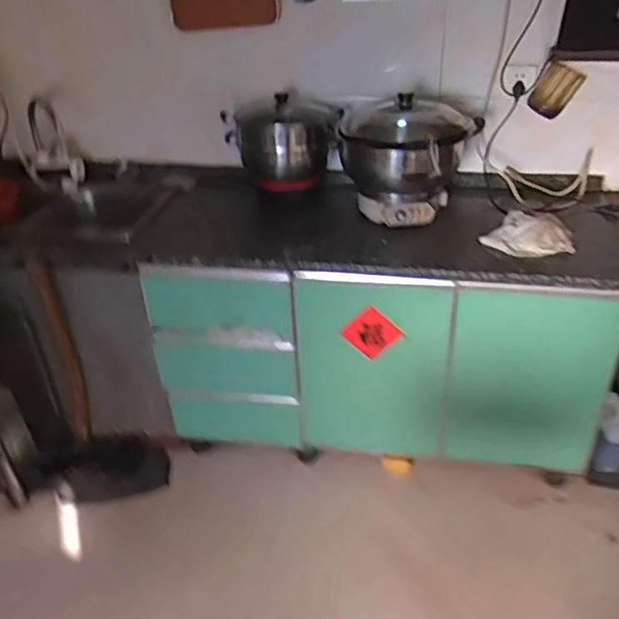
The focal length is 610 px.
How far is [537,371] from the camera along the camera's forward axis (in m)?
1.694

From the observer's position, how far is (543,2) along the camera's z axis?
5.416 ft

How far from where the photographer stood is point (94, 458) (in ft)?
6.224

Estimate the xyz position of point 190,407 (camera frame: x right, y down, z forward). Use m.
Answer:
(-0.358, 0.295, 1.840)

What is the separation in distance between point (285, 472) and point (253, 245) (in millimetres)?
730

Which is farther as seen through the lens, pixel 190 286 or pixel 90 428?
pixel 90 428

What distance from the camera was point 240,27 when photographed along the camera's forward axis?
1.689 meters

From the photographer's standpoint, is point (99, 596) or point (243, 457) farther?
point (243, 457)

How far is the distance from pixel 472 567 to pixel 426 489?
24.6 centimetres

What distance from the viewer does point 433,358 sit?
1651 mm

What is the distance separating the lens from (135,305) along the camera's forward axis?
5.574ft

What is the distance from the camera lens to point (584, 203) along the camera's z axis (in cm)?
171.0

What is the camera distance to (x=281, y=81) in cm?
172.5

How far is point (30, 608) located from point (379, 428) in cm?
102.2

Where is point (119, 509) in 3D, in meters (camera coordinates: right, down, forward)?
(-0.575, 0.605, 1.843)

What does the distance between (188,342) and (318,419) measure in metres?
0.442

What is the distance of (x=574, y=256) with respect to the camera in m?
1.455

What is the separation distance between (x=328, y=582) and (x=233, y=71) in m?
1.434

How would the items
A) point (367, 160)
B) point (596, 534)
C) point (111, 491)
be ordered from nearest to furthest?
point (367, 160) < point (596, 534) < point (111, 491)

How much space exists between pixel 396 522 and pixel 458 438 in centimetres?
32.2

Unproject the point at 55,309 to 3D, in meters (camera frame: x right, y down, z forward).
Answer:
(-0.742, -0.001, 1.778)

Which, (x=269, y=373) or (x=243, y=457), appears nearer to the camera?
(x=269, y=373)

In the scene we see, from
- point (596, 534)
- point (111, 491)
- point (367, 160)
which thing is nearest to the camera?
point (367, 160)
